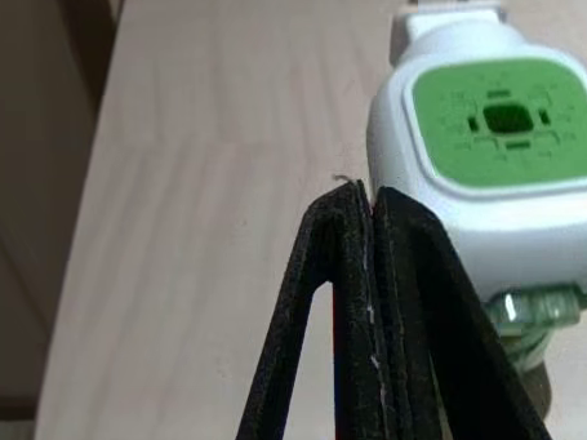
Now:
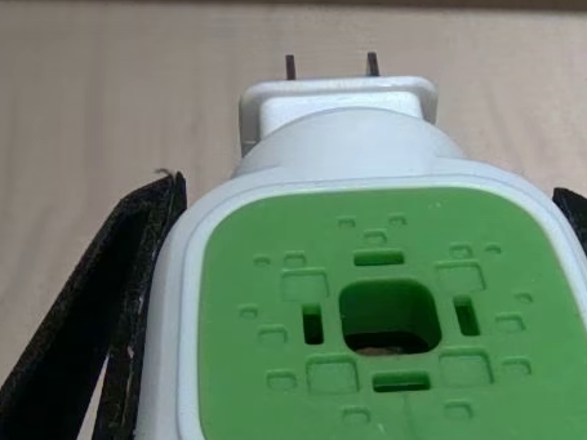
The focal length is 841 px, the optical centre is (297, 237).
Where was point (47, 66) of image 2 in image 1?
[175, 38]
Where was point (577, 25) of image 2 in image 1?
out of view
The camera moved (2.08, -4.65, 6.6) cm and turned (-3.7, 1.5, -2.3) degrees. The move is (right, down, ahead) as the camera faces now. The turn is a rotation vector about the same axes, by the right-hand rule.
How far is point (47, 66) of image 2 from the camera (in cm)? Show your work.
In image 1: (175, 38)
Lens distortion: small
With the camera's turn undone = (175, 38) rotated by (3.7, -1.5, 2.3) degrees = (159, -27)
Disparity in x = 159 - 47 = 112 px
Pixels from centre = 159 - 297 = -138 px
Depth = (focal length * move right - pixels from centre * move ahead) / disparity = (841 * 2.08 - (-138) * 6.6) / 112 = (1749.28 - (-910.8)) / 112 = 2660.08 / 112 = 23.8 cm
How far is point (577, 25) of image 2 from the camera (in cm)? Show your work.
In image 1: out of view, so can't triangulate
Depth ~ 24.6 cm
